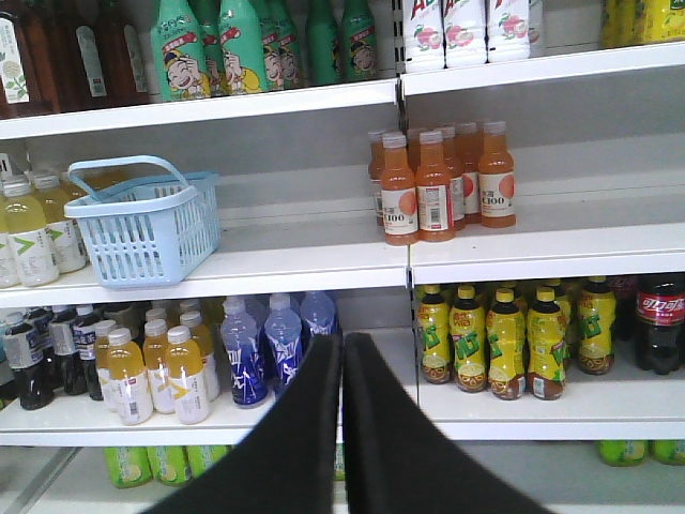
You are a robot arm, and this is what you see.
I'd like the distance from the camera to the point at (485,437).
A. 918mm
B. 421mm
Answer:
A
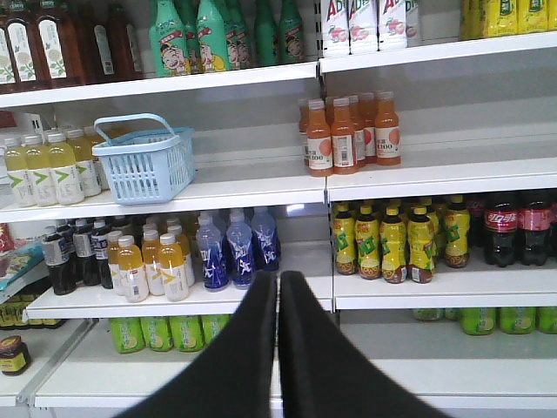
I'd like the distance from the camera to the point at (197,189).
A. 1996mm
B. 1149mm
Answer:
B
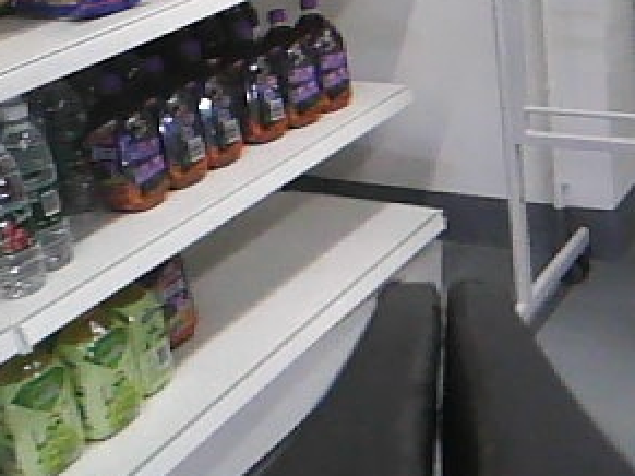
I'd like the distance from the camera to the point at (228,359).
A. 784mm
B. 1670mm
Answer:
B
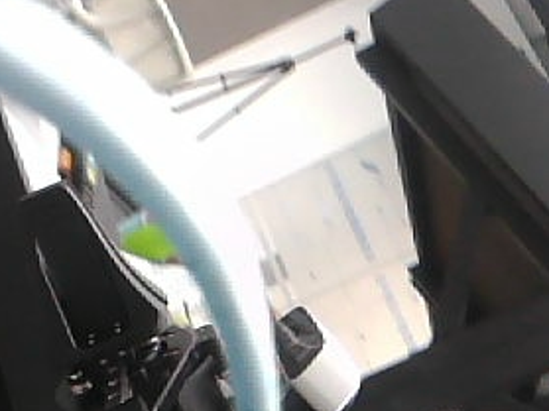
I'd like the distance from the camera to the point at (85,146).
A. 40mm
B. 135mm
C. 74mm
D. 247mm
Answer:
C
